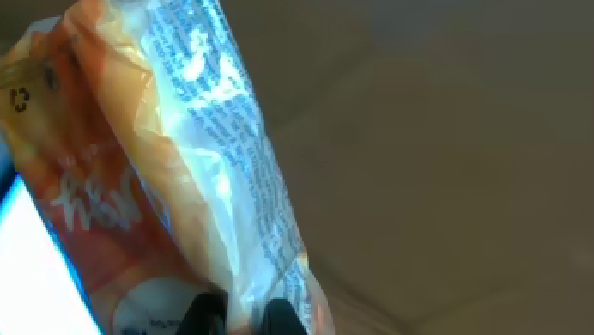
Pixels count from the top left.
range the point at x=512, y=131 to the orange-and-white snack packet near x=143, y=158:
17.6 cm
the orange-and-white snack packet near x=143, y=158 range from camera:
8.7 cm
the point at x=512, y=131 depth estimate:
22.4 cm
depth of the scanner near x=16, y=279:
13.4 cm
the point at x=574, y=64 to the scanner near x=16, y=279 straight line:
18.9 cm
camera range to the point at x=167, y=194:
8.7 cm
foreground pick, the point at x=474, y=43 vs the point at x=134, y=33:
The point at x=134, y=33
